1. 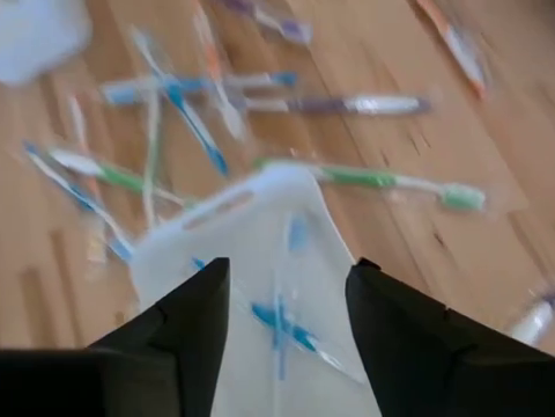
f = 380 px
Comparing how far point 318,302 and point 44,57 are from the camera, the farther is point 44,57.
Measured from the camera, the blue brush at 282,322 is 29.6 cm away.
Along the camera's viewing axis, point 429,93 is 32.7 cm out.
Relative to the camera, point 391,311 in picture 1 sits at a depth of 7.9 cm.
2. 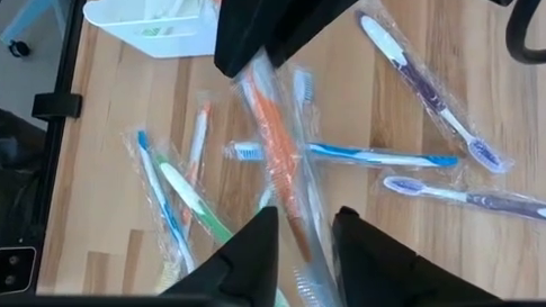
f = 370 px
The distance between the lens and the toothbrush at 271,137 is 11.2 cm.
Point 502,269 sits 28.1 cm from the camera.
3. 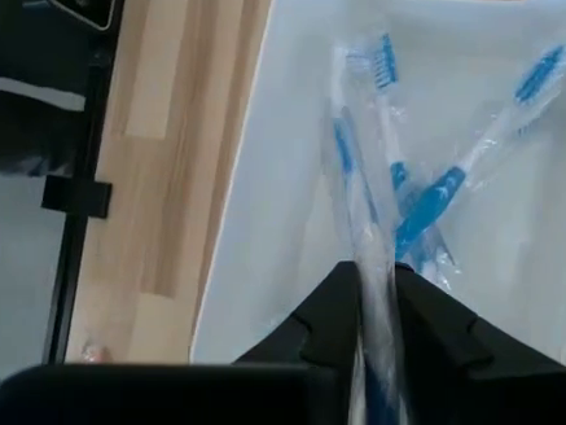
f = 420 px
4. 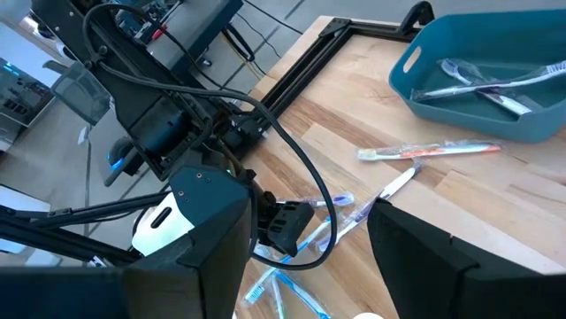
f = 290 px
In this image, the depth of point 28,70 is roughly 416.4 cm.
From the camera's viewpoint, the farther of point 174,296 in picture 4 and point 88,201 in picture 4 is point 88,201 in picture 4.
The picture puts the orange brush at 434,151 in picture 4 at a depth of 40.1 cm.
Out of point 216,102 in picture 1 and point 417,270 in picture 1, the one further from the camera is point 216,102 in picture 1.
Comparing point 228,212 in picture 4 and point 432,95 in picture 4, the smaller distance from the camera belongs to point 228,212 in picture 4.
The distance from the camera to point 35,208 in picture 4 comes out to 353.5 cm.
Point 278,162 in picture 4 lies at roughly 57.4 cm from the camera.
